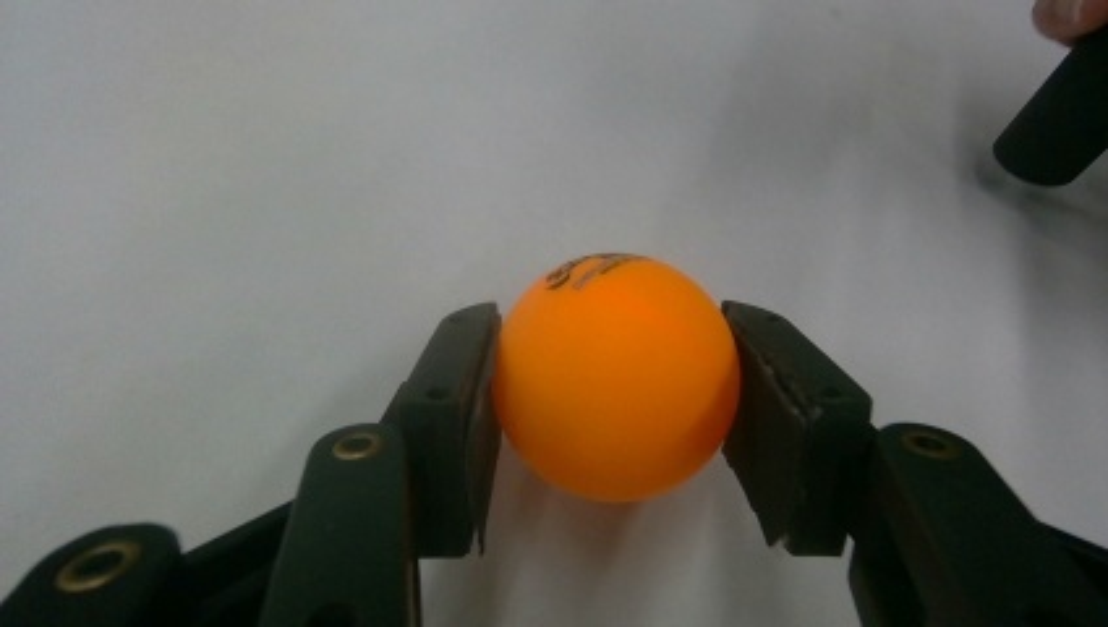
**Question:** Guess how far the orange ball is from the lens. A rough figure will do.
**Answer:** 3 inches.

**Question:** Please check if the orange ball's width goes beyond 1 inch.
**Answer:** Yes.

